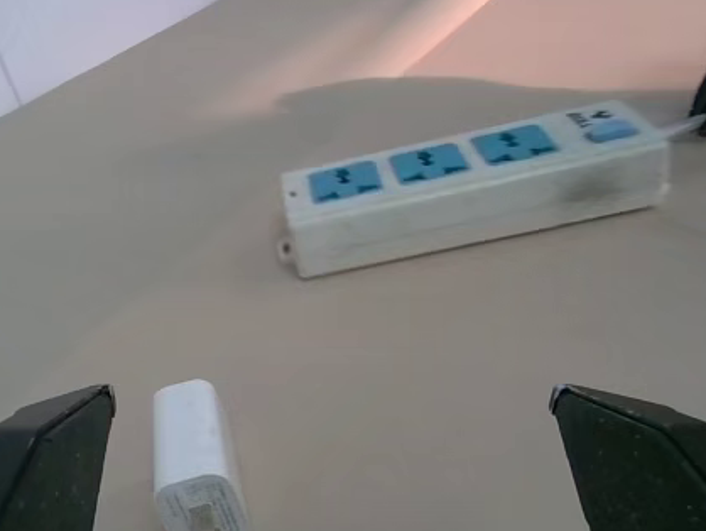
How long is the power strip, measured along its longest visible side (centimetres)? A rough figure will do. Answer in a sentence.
From one end to the other, the power strip is roughly 18 cm.

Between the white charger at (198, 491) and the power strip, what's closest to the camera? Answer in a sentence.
In the comparison between the white charger at (198, 491) and the power strip, the closer to the camera is the white charger.

